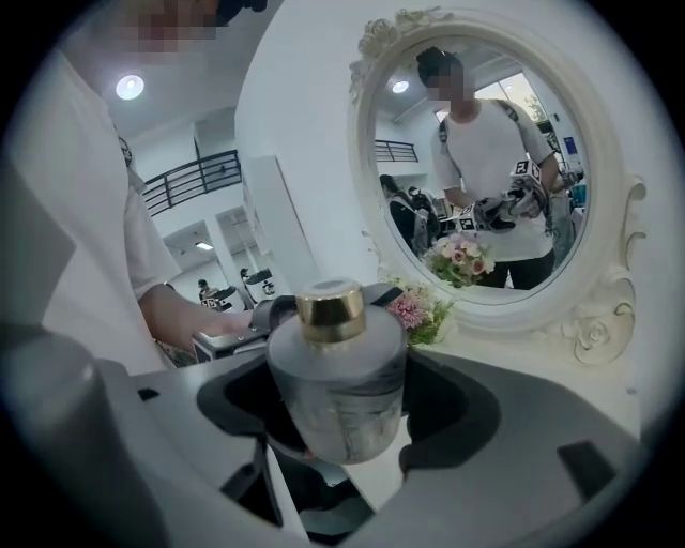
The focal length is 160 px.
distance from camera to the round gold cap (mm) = 60
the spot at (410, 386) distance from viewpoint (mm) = 68
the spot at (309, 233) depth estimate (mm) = 990
